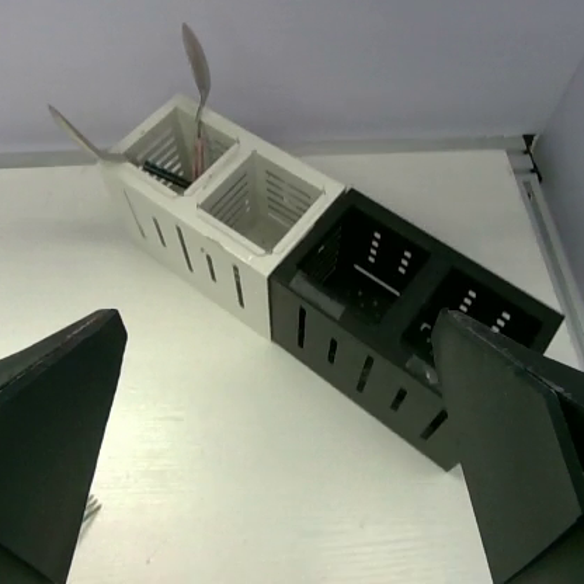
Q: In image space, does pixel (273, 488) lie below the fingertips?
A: yes
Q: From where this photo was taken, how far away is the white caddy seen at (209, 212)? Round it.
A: 0.47 m
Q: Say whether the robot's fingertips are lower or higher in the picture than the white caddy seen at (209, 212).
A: lower
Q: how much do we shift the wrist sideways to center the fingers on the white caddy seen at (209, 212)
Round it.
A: left: 0.06 m
